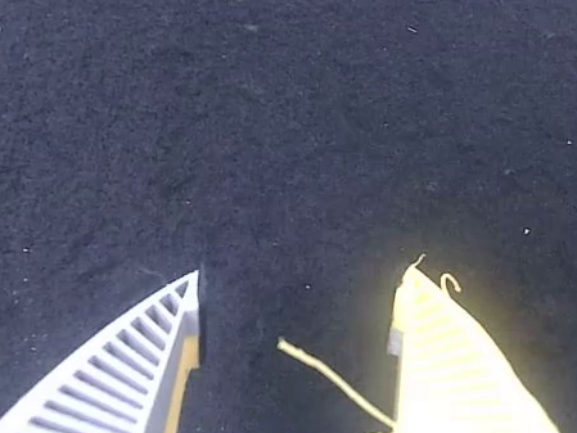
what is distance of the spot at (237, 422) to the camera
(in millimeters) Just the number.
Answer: 169
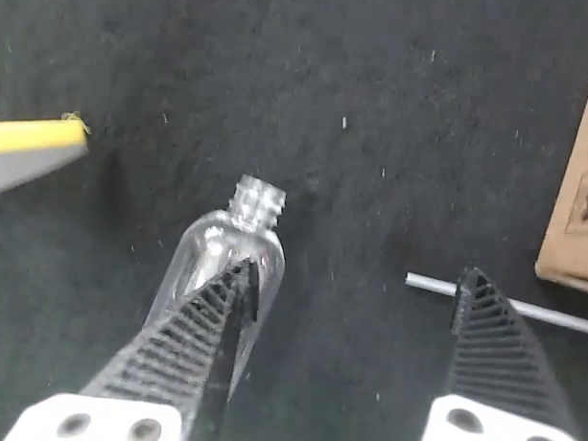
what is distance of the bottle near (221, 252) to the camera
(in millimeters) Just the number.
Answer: 185
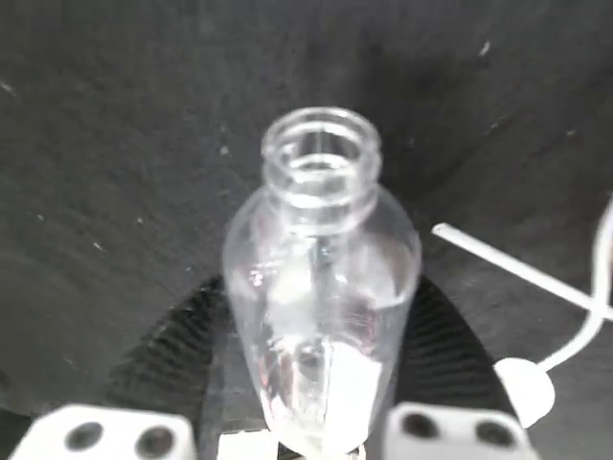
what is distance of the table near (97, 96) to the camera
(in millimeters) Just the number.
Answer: 99
